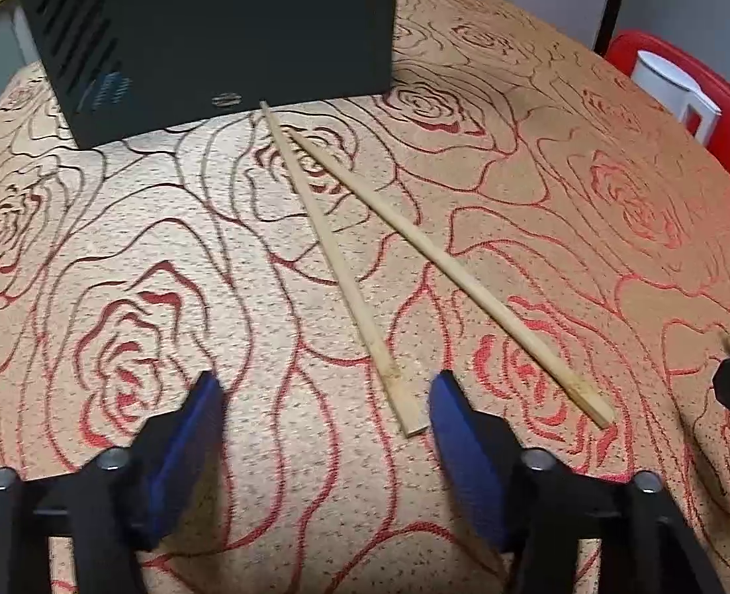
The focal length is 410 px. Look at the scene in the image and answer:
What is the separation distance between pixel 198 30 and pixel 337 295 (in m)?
0.159

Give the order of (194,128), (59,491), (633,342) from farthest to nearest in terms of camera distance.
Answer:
(194,128), (633,342), (59,491)

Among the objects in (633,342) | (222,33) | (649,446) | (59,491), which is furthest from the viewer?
(222,33)

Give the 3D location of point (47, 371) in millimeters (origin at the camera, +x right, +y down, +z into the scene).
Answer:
(-119, 30, 119)

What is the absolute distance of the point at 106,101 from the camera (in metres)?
0.180

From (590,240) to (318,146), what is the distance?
0.144 m

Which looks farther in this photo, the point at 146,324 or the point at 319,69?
the point at 319,69

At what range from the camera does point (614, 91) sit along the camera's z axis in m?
0.294

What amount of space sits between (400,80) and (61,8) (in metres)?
0.219

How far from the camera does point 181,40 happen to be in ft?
0.553

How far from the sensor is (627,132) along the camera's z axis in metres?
0.249

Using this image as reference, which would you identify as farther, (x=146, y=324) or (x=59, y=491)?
(x=146, y=324)

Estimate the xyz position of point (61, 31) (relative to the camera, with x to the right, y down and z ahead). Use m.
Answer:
(-0.154, -0.139, 0.134)

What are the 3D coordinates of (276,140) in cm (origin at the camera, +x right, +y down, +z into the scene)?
(-4.5, -8.1, 19.8)

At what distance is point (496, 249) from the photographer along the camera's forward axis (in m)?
0.167

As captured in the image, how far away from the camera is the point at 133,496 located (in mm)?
65

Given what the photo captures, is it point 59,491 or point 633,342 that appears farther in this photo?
point 633,342

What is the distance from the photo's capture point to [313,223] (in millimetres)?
167

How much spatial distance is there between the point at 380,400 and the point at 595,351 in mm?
88

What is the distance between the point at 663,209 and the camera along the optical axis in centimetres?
19.9

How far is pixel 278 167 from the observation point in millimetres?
189

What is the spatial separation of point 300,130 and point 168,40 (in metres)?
0.091

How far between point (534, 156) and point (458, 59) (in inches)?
5.25
